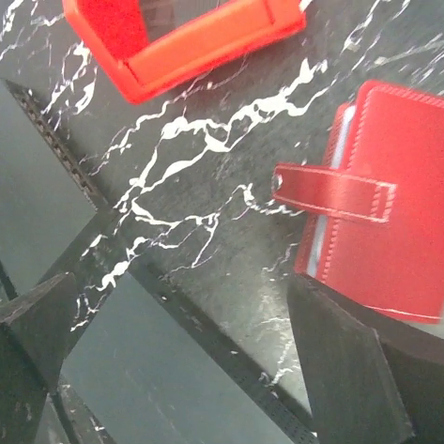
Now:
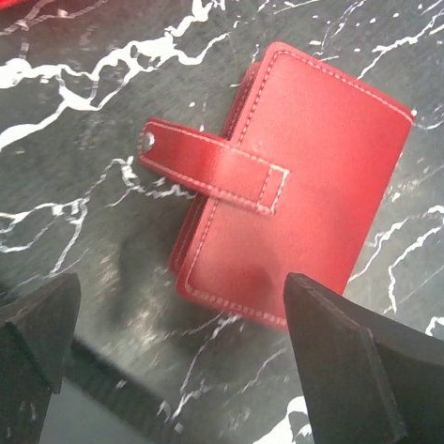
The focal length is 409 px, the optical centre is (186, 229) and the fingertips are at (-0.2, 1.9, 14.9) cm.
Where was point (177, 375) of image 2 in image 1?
[277, 353]
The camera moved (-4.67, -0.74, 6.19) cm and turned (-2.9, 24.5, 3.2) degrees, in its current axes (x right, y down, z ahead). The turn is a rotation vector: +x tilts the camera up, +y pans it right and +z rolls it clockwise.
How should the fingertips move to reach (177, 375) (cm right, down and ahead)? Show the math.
In image 1: (277, 353)
Lens distortion: small
Corrected for the turn = (277, 353) rotated by (2.9, -24.5, -3.2) degrees = (106, 330)
Disparity in x = 106 - 177 = -71 px
Pixels from centre = 106 - 186 = -80 px
Depth = (focal length × move right - pixels from centre × move ahead) / disparity = (409 × (-4.67) - (-80) × 6.19) / (-71) = (-1910.03 - (-495.2)) / (-71) = -1414.83 / (-71) = 19.9 cm
Right of the camera = (x - centre x) × depth / focal length = (177 - 186) × 19.9 / 409 = -0.4 cm
Down from the camera = (y - centre y) × depth / focal length = (375 - 229) × 19.9 / 409 = 7.1 cm
Offset = (right, down, depth) - fingertips = (-0.4, 7.1, 19.9) - (-0.2, 1.9, 14.9) = (-0.2, 5.2, 5.0) cm
Would the fingertips close on that exact spot? no
